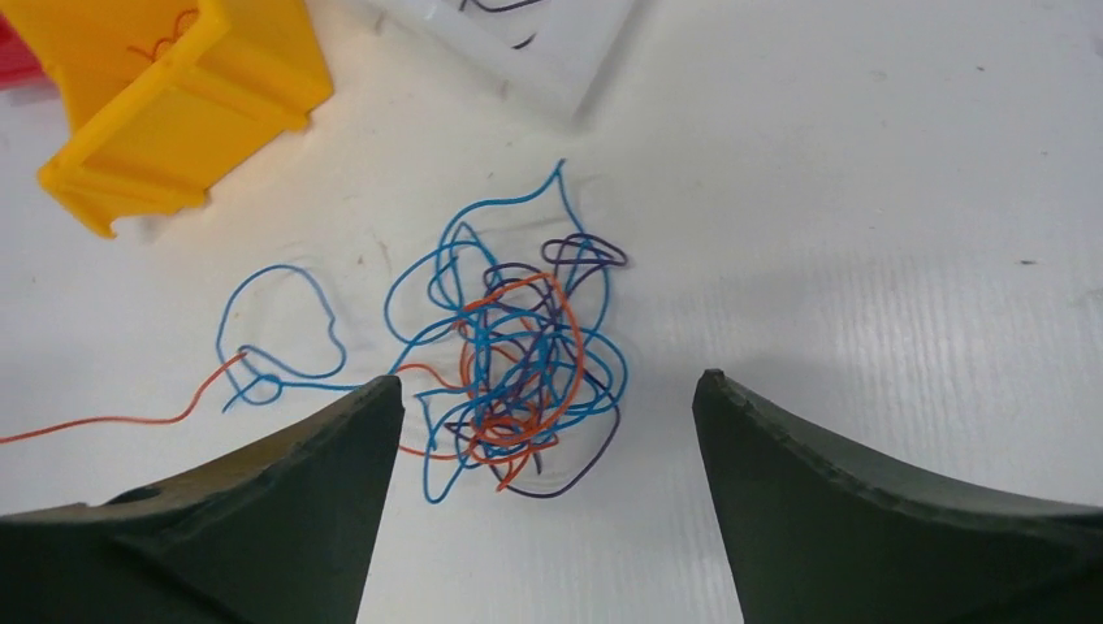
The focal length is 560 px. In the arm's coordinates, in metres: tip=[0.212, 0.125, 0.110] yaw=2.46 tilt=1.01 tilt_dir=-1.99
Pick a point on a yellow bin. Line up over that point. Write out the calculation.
Yellow bin: at (193, 77)
Spot straight below the gripper: (638, 375)
Error right in the image ≈ -0.185 m
Error up in the image ≈ 0.134 m
Image right, in the arm's axes = (cos(yaw), sin(yaw)) = (cos(2.46), sin(2.46)) = (-0.777, 0.630)
Image up, in the arm's axes = (-sin(yaw), cos(yaw)) = (-0.630, -0.777)
Move = error right * image right + error up * image up = -0.185 * (-0.777, 0.630) + 0.134 * (-0.630, -0.777) = (0.059, -0.221) m
Target = tip + move = (0.212, 0.125) + (0.059, -0.221) = (0.271, -0.096) m
Length of the move = sqrt(0.059^2 + (-0.221)^2) = 0.229 m
Already lined up (within 0.02 m)? 0.229 >= 0.02, so no
